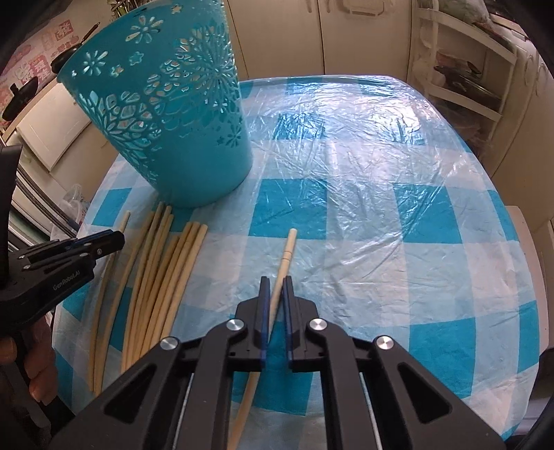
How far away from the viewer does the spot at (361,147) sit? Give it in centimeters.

The depth is 18.1 centimeters.

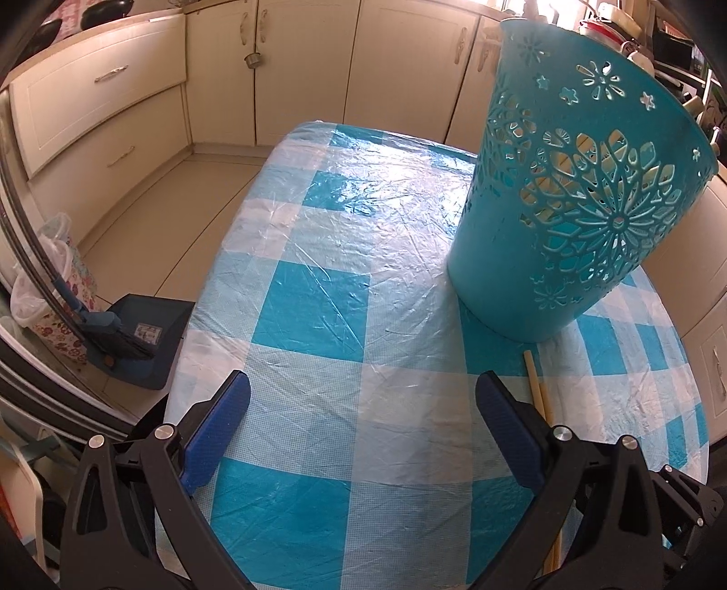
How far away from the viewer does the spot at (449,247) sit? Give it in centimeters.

The depth is 19.5 centimeters.

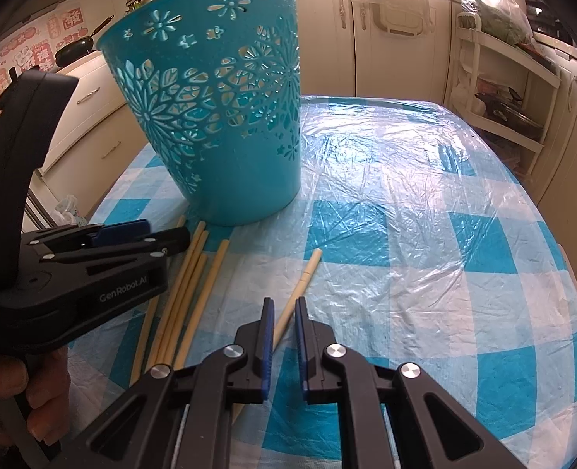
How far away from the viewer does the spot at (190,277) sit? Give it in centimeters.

The depth is 14.9 centimeters.

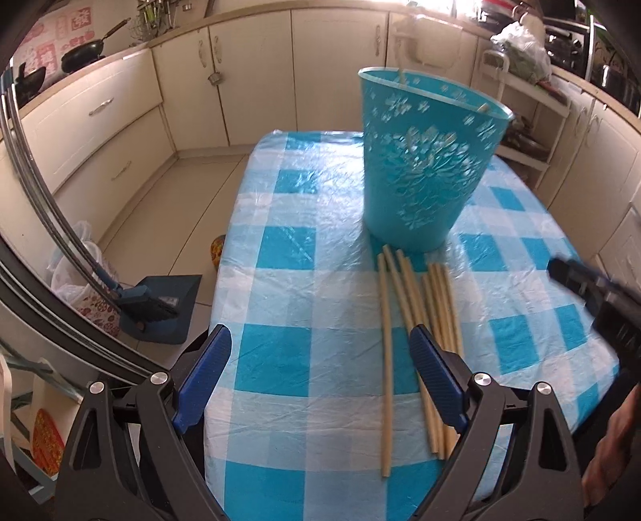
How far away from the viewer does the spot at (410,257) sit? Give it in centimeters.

The depth is 23.7 centimeters.

